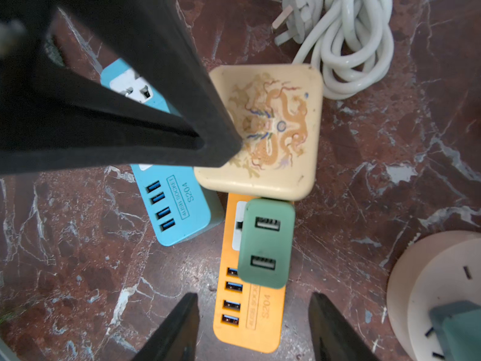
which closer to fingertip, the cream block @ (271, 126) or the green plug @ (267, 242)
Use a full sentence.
When the cream block @ (271, 126) and the green plug @ (267, 242) are compared by distance to the fingertips, the closer is the green plug.
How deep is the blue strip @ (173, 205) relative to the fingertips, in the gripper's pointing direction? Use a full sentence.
Along the tool axis, the blue strip @ (173, 205) sits beyond the tool tip by 75 mm.
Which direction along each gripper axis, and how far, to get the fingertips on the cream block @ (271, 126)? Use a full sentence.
Move the gripper 7 mm right, 69 mm up and 27 mm forward.
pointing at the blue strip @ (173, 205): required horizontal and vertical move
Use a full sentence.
Lining the jaws up with the blue strip @ (173, 205) requires a translation of 64 mm left and 1 mm up.
